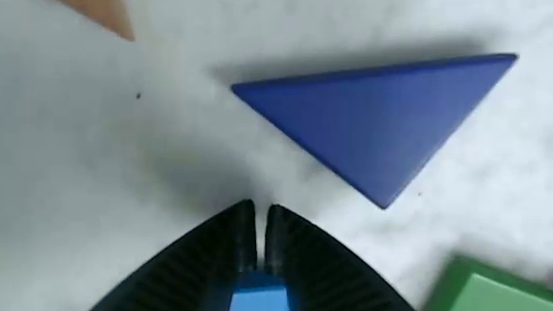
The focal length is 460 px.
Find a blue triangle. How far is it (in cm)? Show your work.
Location: (379, 115)
Edge pixels: (373, 66), (387, 207)
Size in the image = √((387 - 373)² + (207 - 66)²) = 142 px
Physical size ≈ 3.6 cm
Distance from the camera = focal length × physical size / size in the image = 460 × 3.6 / 142 = 11.7 cm
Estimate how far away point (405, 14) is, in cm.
11.2
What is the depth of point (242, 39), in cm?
11.0
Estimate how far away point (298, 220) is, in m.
0.113
